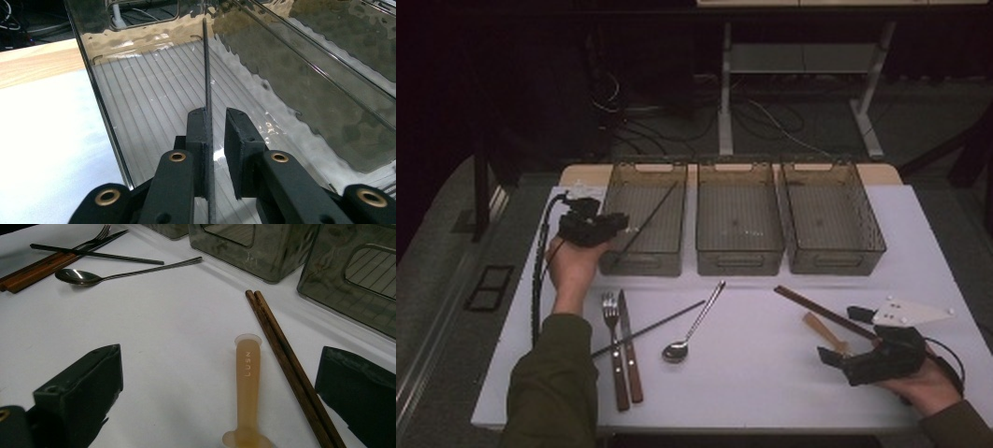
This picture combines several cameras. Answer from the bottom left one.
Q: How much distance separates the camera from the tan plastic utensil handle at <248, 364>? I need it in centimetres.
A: Approximately 14.2cm.
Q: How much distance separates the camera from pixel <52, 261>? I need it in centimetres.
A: Approximately 29.3cm.
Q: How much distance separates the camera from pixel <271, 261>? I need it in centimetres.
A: Approximately 20.5cm.
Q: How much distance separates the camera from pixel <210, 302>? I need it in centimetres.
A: Approximately 21.2cm.
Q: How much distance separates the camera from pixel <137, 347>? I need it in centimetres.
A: Approximately 18.3cm.
